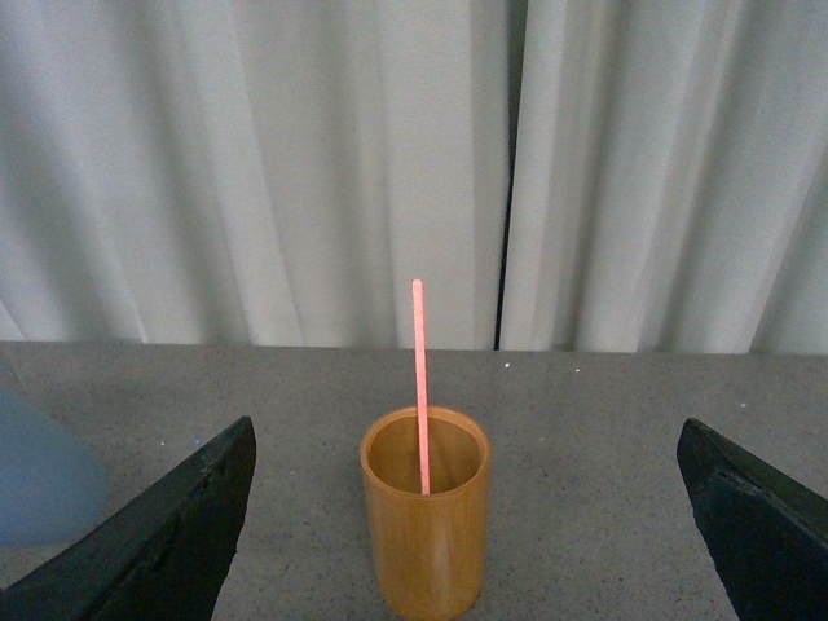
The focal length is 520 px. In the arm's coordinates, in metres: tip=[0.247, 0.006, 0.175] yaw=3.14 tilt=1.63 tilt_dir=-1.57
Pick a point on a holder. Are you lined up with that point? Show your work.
Holder: at (424, 531)
Spot straight below the gripper: below the picture
Error right in the picture ≈ -0.008 m
Error up in the picture ≈ 0.131 m
Picture right, in the arm's axes = (cos(yaw), sin(yaw)) = (cos(3.14), sin(3.14)) = (-1.000, 0.002)
Picture up, in the arm's axes = (-sin(yaw), cos(yaw)) = (-0.002, -1.000)
Move = error right · picture right + error up · picture up = -0.008 · (-1.000, 0.002) + 0.131 · (-0.002, -1.000) = (0.008, -0.131) m
New position = tip + move = (0.247, 0.006) + (0.008, -0.131) = (0.255, -0.125) m
Length of the move = √(0.008² + (-0.131)²) = 0.131 m
Lined up (within 0.02 m)? 0.131 ≥ 0.02, so no
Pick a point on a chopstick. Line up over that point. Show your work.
Chopstick: at (419, 387)
Spot straight below the gripper: below the picture
Error right in the picture ≈ -0.010 m
Error up in the picture ≈ 0.209 m
Picture right, in the arm's axes = (cos(yaw), sin(yaw)) = (cos(3.14), sin(3.14)) = (-1.000, 0.002)
Picture up, in the arm's axes = (-sin(yaw), cos(yaw)) = (-0.002, -1.000)
Move = error right · picture right + error up · picture up = -0.010 · (-1.000, 0.002) + 0.209 · (-0.002, -1.000) = (0.010, -0.209) m
New position = tip + move = (0.247, 0.006) + (0.010, -0.209) = (0.257, -0.203) m
Length of the move = √(0.010² + (-0.209)²) = 0.209 m
Lined up before the move (within 0.02 m)? 0.209 ≥ 0.02, so no
